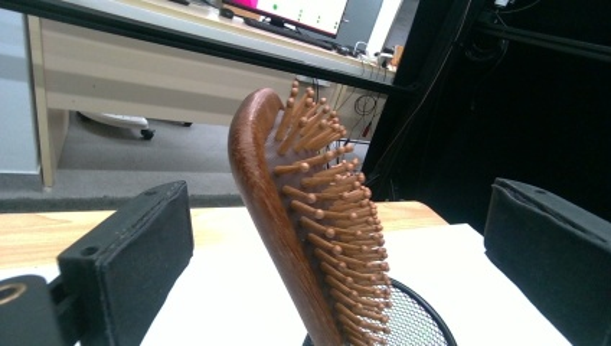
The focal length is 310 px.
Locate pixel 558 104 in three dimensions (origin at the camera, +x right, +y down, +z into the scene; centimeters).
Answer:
(87.7, -23.8, 107.8)

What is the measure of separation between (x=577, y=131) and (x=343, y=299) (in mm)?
1297

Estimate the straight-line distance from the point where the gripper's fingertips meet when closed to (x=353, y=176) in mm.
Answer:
11

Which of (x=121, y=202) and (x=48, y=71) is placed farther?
(x=121, y=202)

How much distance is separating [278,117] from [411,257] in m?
0.364

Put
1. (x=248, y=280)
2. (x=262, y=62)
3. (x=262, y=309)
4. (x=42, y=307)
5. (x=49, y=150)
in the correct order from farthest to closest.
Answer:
(x=49, y=150) → (x=262, y=62) → (x=248, y=280) → (x=262, y=309) → (x=42, y=307)

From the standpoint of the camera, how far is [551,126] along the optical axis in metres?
1.104

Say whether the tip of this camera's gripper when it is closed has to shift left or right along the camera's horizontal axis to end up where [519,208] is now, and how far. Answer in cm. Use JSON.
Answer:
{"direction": "right", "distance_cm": 4.7}

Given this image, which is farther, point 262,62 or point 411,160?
point 411,160

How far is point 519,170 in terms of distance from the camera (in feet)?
3.951

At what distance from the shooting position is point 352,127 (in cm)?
170.1

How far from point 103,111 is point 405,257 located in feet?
3.986

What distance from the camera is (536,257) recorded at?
0.077 metres

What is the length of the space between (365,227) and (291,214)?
0.113 feet

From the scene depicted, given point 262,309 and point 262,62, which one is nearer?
point 262,309

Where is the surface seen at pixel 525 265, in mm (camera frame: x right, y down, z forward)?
(57, 24, 81)

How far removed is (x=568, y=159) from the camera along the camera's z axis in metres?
1.065

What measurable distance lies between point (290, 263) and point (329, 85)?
1.448 m

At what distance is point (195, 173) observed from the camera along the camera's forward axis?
1564 millimetres

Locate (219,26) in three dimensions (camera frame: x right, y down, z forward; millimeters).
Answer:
(-322, -545, 1159)

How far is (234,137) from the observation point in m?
0.096

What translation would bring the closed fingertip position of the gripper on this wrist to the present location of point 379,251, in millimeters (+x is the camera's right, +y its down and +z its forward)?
(20, 25, 14)

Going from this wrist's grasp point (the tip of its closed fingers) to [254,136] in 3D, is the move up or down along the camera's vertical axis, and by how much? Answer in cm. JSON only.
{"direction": "up", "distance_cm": 1.9}

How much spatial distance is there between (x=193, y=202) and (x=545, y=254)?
1.404m

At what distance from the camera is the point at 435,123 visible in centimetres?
138.7

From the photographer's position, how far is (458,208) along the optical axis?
1.426 metres

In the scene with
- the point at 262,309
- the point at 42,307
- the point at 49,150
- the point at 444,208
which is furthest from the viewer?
the point at 444,208
